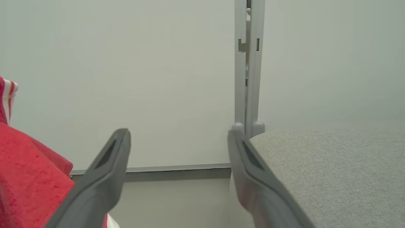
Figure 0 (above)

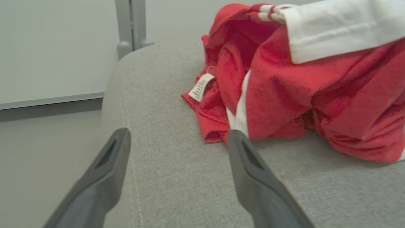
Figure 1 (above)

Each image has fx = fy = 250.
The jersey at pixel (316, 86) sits 176 millimeters from the camera.
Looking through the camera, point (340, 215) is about 184 millimeters away.
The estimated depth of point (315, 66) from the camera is 182 millimeters.
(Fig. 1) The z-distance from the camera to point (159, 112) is 273 millimeters.
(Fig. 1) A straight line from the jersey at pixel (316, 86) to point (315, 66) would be 16 millimeters long.
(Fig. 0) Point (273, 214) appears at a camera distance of 73 millimeters.
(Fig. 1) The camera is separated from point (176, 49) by 383 millimeters.
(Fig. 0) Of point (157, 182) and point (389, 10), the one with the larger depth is point (157, 182).
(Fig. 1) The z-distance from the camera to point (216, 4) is 682 millimeters.
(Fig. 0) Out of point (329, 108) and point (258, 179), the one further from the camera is point (329, 108).
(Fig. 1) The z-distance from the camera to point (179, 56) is 363 millimeters.
